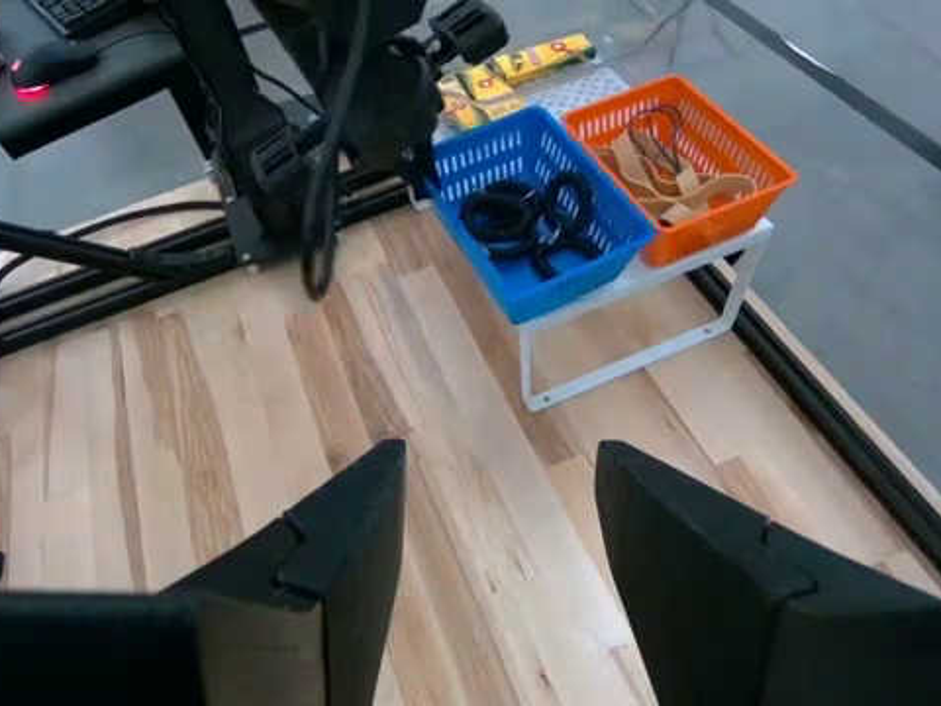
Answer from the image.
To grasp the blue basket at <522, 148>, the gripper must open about 12.0 cm.
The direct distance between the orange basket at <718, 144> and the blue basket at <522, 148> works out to 15.7 cm.
